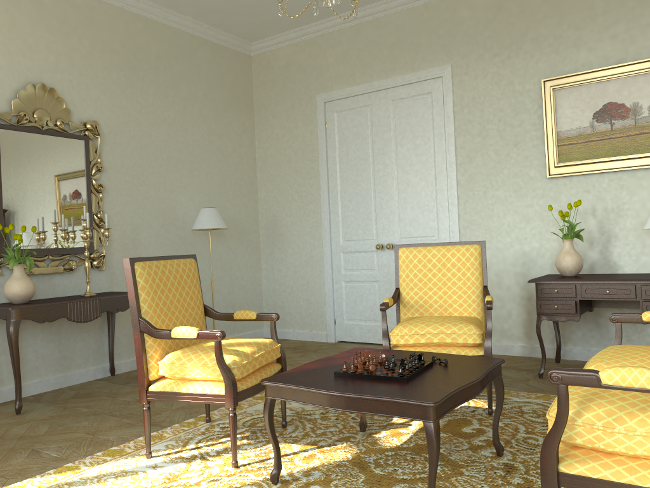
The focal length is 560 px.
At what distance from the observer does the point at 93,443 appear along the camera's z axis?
333cm

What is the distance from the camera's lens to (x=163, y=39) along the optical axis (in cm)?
585

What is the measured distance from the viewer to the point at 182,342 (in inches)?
129

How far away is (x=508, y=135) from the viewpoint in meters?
5.23

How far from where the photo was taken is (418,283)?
411 cm

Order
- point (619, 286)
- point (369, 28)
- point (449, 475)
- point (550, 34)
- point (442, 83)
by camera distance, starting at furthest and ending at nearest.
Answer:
1. point (369, 28)
2. point (442, 83)
3. point (550, 34)
4. point (619, 286)
5. point (449, 475)

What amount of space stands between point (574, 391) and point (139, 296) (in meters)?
2.18

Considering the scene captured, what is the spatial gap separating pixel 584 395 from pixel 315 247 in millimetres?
4773

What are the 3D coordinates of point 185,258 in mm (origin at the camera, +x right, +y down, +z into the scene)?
(-873, 89, 3526)

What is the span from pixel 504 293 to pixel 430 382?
3115mm

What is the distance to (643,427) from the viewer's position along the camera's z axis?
65.6 inches

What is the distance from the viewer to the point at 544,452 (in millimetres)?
1739

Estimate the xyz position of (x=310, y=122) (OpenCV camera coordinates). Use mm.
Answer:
(-165, -1397, 6502)

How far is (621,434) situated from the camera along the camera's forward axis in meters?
1.69

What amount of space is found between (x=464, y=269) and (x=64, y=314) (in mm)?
3019

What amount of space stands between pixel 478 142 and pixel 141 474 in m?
4.11

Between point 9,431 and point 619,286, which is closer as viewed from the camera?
point 9,431

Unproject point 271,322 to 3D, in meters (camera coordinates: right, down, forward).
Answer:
(-0.33, 0.48, 3.47)

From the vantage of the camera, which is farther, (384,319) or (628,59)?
(628,59)

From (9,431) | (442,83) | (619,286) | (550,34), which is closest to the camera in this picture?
(9,431)

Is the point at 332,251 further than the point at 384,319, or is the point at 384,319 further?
the point at 332,251

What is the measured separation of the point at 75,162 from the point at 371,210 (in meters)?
2.95

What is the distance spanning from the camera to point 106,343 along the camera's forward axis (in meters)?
5.17
